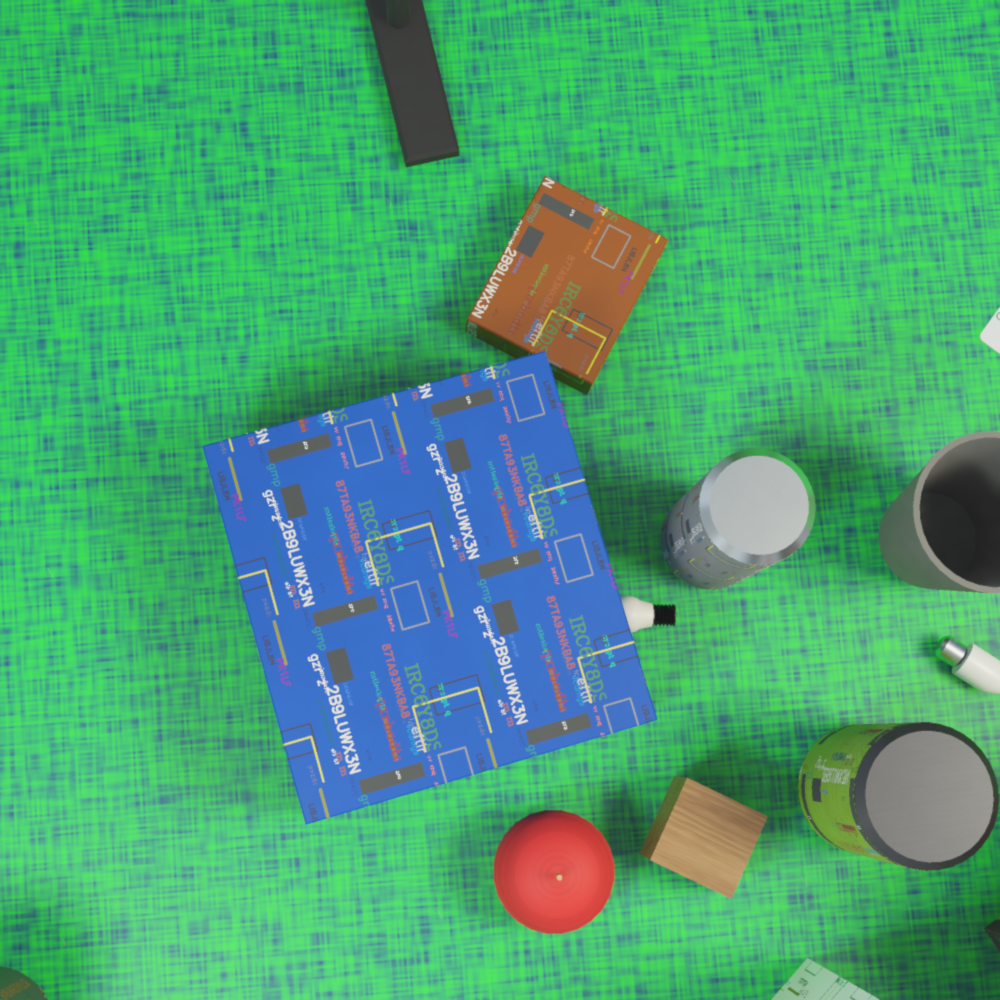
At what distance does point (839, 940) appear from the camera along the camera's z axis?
2.754 feet

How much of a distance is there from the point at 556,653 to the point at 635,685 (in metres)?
0.040

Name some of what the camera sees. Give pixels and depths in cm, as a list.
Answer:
- cube (703, 835): 80.1 cm
- bulb (647, 613): 84.4 cm

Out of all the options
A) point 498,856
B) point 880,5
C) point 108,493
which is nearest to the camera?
point 498,856

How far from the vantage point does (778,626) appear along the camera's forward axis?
0.862 meters

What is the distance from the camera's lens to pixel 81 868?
32.63 inches

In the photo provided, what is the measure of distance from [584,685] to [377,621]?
0.102 metres

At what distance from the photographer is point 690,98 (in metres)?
0.903

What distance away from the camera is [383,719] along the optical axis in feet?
2.499

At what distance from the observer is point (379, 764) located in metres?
0.759

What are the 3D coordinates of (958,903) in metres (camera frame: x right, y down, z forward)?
(0.237, 0.209, 0.845)

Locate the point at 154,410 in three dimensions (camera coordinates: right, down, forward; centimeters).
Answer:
(-18.3, -4.7, 86.5)

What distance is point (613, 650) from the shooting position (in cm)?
77.1

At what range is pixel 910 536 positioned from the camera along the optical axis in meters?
0.784

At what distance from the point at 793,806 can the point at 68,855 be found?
37.3 cm

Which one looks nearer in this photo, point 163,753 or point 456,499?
point 456,499

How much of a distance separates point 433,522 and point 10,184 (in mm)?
311

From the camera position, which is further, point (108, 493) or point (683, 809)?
point (108, 493)
